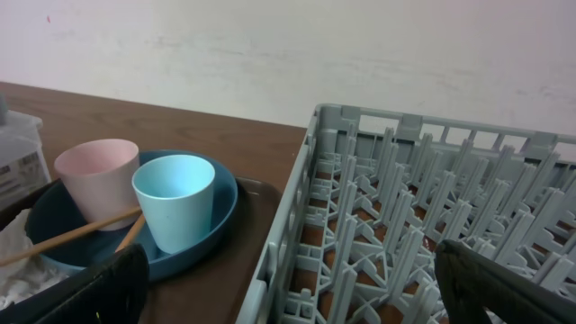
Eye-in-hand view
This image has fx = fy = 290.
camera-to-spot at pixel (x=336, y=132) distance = 469 millimeters.
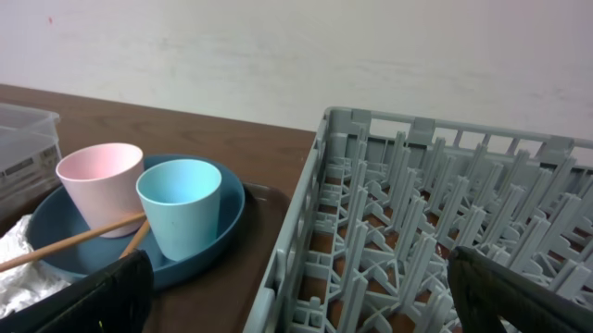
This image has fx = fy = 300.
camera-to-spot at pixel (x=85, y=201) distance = 282 millimeters.
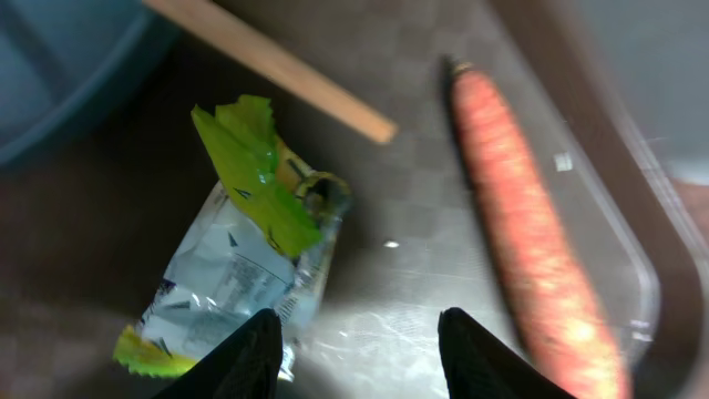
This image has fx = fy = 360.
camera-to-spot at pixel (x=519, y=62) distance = 131 millimeters.
